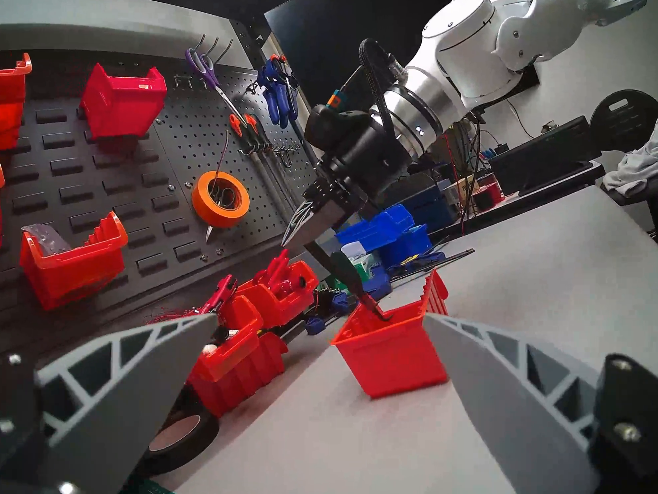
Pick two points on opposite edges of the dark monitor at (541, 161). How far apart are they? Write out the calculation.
Actual size ≈ 30.2 cm
Edges: (498, 182), (591, 138)
Apparent size = √((591 - 498)² + (182 - 138)²) = 103 px
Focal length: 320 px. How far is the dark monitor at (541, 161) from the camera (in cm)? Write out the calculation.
Depth = focal length · actual size / apparent size = 320 · 30.2 / 103 = 93.8 cm
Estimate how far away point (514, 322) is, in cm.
33.3
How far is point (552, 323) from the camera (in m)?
0.29
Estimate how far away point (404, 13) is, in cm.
72.6
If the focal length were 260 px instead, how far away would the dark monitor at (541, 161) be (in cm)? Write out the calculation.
Depth = focal length · actual size / apparent size = 260 · 30.2 / 103 = 76.2 cm
